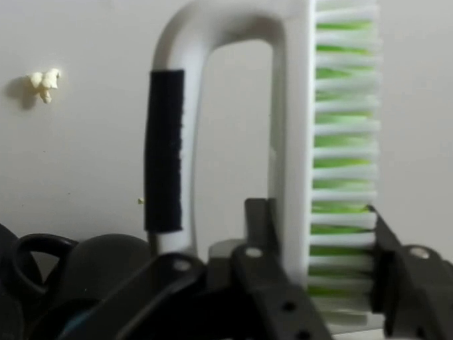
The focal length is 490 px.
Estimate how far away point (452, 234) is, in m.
0.42
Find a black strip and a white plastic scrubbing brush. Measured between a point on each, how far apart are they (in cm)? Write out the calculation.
Black strip: at (162, 161), depth: about 13.7 cm
White plastic scrubbing brush: at (315, 26), depth: about 13.2 cm
Difference across the image: about 5.6 cm
Depth difference = 13.7 - 13.2 = 0.5 cm
Distance = sqrt(difference across the image^2 + depth difference^2) = sqrt(5.6^2 + 0.5^2) = 5.6 cm
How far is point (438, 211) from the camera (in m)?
0.41
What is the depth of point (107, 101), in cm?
37.3
